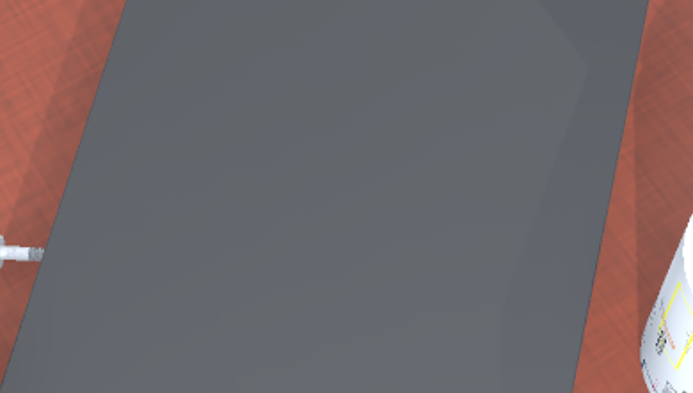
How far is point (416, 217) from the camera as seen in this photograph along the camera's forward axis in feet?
2.379

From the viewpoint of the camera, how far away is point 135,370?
2.301 feet

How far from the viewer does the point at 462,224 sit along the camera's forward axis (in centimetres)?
72.4

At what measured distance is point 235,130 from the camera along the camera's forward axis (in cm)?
74.2

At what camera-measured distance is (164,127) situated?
0.743m

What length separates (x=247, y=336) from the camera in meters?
0.706

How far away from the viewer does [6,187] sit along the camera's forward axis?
31.27 inches

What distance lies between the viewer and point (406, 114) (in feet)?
2.439

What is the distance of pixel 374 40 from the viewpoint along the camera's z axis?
2.485 feet
